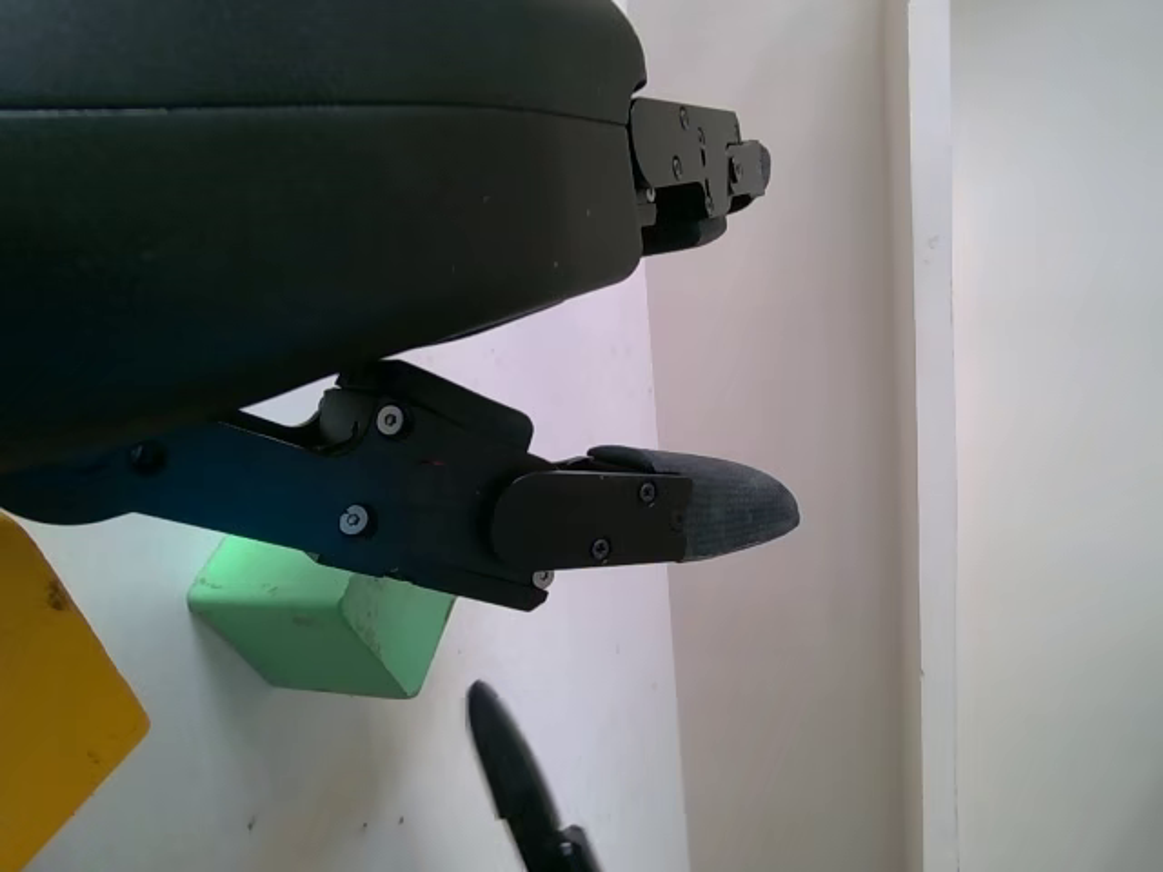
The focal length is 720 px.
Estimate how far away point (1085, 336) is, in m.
0.553
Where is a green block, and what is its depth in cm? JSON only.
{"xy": [329, 627], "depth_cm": 16.1}
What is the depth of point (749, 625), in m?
0.604
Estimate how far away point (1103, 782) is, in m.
0.609
